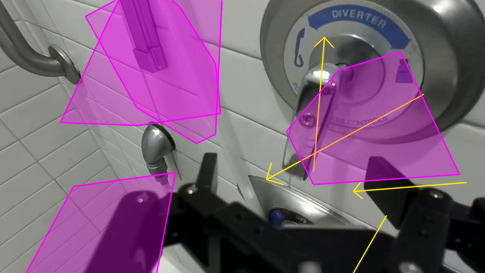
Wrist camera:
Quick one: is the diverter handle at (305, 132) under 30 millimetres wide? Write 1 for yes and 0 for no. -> 1
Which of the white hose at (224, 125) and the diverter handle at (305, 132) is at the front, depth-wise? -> The diverter handle.
